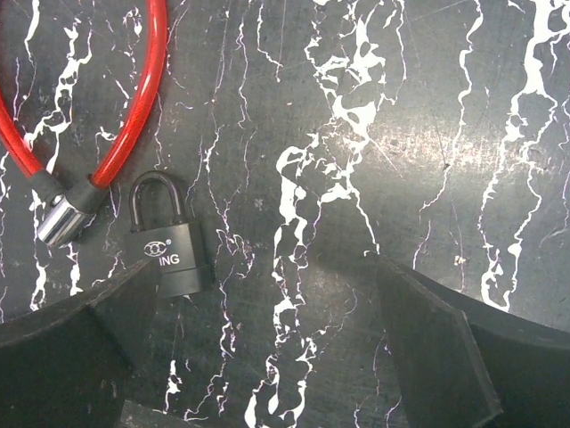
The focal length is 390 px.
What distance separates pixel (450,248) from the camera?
I'd say 24.2 cm.

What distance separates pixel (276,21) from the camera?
I'd say 25.6 cm.

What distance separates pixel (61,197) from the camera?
I'd say 27.7 cm.

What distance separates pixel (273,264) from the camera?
I'd say 26.6 cm.

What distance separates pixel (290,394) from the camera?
I'd say 27.0 cm.

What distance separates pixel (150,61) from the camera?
I'd say 26.5 cm.

